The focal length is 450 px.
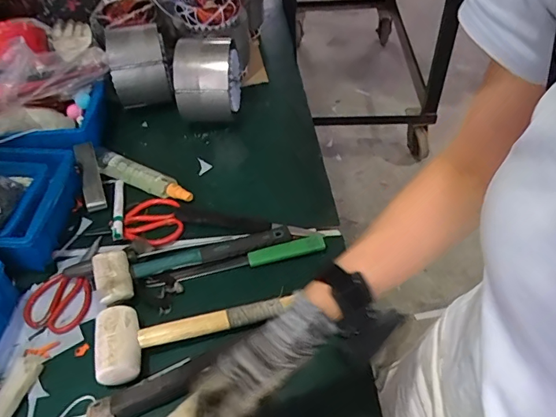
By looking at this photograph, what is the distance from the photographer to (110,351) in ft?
1.772

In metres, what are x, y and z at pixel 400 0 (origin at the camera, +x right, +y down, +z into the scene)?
(0.649, -1.103, 2.403)

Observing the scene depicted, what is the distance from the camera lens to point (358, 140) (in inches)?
75.97

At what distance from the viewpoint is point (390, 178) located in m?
1.775

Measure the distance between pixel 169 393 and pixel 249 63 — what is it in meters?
0.744

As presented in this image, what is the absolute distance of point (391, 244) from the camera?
16.11 inches

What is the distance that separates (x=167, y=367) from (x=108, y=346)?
0.258ft

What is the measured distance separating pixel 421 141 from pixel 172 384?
58.12 inches

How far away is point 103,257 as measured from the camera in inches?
24.37

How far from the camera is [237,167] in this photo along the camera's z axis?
2.698ft

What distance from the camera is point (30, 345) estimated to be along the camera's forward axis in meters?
0.608

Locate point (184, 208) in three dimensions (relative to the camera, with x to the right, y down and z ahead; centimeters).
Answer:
(-15.4, 0.0, 74.4)

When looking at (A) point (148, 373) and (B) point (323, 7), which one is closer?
(A) point (148, 373)

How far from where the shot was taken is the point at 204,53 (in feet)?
2.806

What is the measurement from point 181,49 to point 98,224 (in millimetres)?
346

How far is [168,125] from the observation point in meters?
0.896

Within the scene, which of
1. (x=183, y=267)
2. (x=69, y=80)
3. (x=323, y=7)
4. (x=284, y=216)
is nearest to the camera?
(x=183, y=267)

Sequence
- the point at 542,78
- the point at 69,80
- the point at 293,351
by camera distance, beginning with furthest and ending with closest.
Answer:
the point at 69,80 > the point at 293,351 > the point at 542,78

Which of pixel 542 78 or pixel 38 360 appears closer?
pixel 542 78

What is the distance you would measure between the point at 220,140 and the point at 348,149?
112.4 cm

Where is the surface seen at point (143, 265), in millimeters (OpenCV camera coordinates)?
(-194, 83, 651)

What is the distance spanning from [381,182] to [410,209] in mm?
1387

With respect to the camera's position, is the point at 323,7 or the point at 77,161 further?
the point at 323,7
